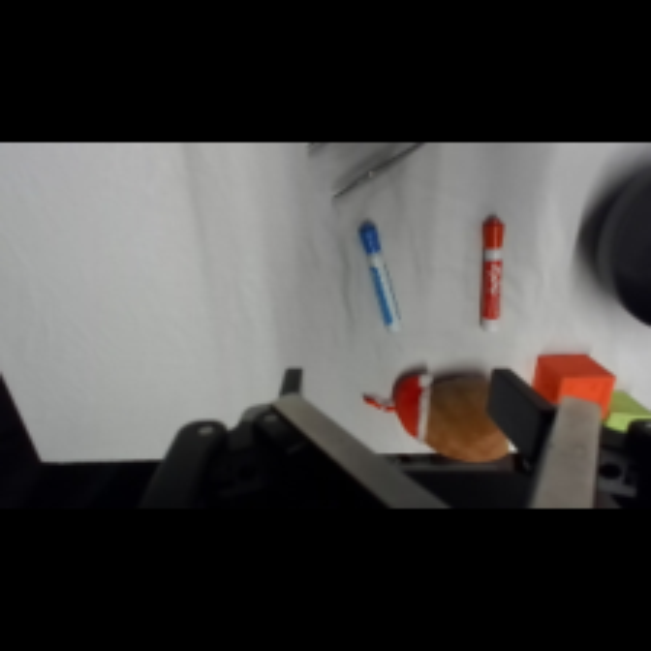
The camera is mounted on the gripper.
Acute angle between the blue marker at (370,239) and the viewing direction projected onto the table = 22°
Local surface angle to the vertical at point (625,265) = 79°
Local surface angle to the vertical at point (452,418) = 43°
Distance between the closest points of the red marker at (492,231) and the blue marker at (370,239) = 0.093 metres
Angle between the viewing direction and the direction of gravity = 22°
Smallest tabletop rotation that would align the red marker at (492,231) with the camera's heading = 12°
